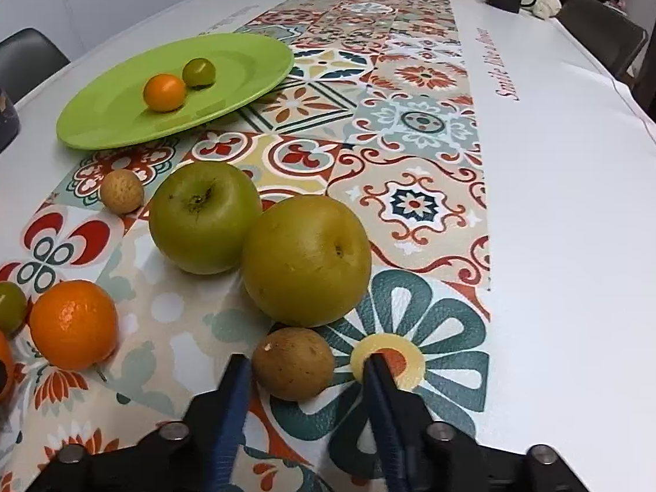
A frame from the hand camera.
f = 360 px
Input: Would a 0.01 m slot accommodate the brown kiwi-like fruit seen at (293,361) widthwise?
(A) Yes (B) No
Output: B
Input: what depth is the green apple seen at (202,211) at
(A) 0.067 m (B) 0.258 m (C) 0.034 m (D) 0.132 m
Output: D
